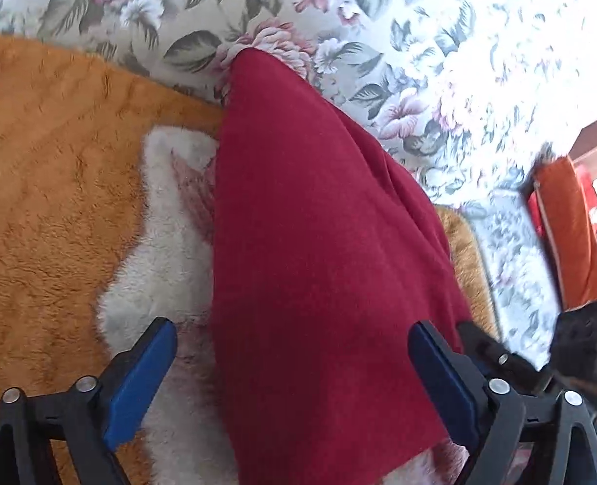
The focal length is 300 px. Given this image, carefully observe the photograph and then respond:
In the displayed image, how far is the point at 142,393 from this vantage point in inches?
2.98

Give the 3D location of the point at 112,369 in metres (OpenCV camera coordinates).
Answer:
(-0.056, 0.038, 0.072)

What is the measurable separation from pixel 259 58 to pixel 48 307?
0.200 meters

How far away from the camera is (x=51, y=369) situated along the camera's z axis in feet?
0.256

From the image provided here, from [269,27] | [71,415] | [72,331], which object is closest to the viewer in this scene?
[71,415]

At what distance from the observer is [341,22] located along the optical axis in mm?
200

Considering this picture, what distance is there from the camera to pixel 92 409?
56 millimetres

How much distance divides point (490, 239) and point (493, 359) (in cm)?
33.1

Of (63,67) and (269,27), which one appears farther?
(269,27)

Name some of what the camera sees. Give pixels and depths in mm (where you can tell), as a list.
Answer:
- dark red fleece garment [316,277]: 120 mm
- orange cushion [565,228]

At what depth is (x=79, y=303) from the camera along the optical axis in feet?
0.325

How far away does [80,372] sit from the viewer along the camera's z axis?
0.282ft

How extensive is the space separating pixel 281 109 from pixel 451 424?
172mm

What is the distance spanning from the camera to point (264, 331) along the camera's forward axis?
0.113 m

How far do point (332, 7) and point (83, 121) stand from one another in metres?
0.202

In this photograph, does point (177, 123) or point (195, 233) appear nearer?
point (195, 233)

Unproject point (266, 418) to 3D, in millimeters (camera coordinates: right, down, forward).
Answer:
(-12, 66, 99)

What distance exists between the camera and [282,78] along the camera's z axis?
18.3cm
